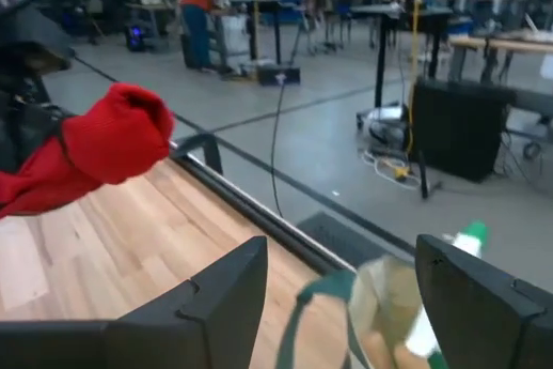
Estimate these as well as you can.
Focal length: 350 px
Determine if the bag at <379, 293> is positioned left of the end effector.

Nope.

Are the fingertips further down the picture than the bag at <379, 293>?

Nope.

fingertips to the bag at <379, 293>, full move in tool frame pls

Right 35 millimeters, down 91 millimeters, forward 98 millimeters.

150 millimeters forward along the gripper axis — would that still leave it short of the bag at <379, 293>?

Nope.

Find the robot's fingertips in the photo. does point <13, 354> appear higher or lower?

Lower.

